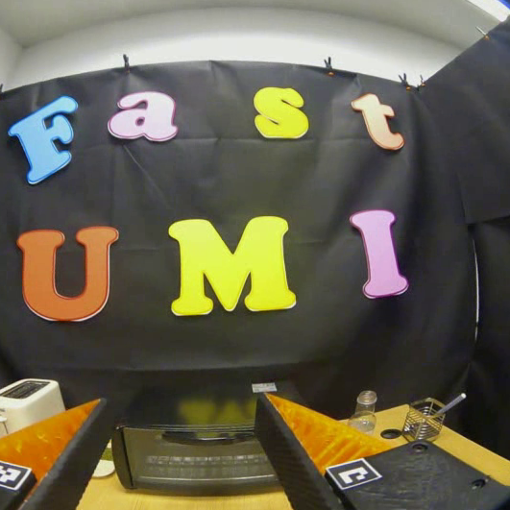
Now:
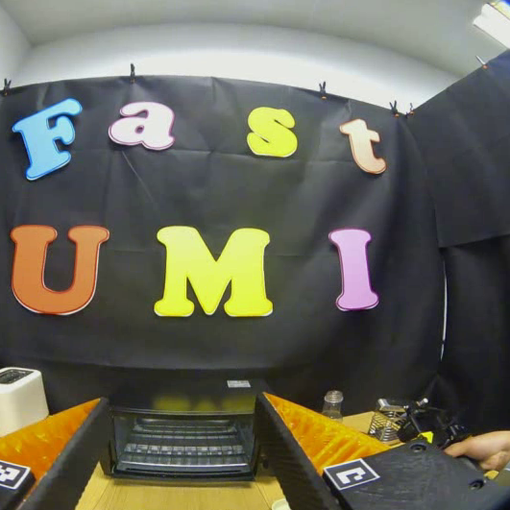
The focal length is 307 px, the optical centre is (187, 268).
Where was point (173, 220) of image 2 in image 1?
[184, 214]
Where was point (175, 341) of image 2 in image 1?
[196, 341]
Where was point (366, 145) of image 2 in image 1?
[381, 121]
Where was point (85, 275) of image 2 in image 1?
[97, 278]
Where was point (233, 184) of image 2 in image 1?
[245, 171]
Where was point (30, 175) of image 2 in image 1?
[31, 179]
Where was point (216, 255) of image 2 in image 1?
[232, 248]
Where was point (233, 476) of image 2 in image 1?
[258, 487]
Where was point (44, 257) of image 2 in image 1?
[54, 263]
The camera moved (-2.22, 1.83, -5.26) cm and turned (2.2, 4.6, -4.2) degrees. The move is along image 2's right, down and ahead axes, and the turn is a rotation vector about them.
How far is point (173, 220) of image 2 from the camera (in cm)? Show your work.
In image 1: (184, 214)
Lens distortion: too large to triangulate
Depth: about 91.1 cm
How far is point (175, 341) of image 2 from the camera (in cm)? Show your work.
In image 1: (196, 341)
Lens distortion: too large to triangulate
Depth: about 84.6 cm
